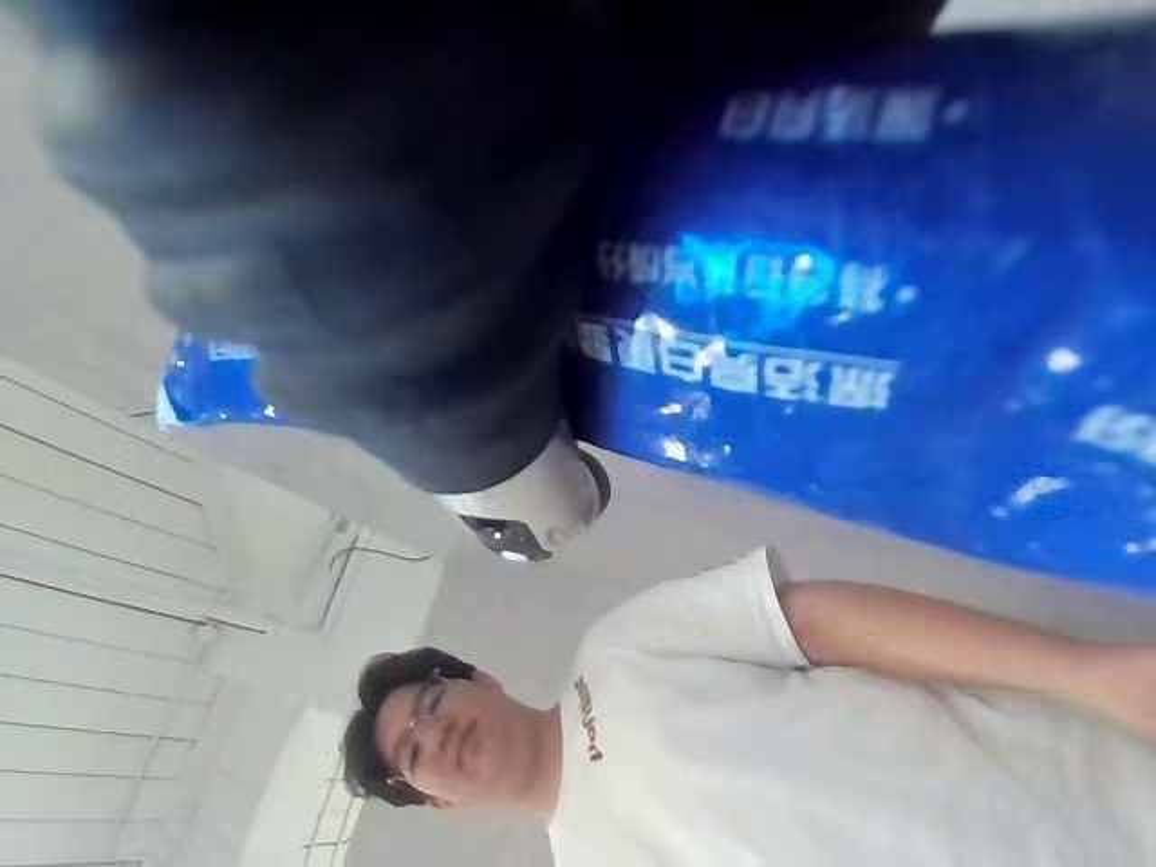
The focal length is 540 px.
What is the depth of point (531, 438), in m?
0.090
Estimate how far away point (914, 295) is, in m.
0.063
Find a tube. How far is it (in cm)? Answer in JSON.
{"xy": [866, 344], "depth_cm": 6.6}
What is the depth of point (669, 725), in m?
0.569
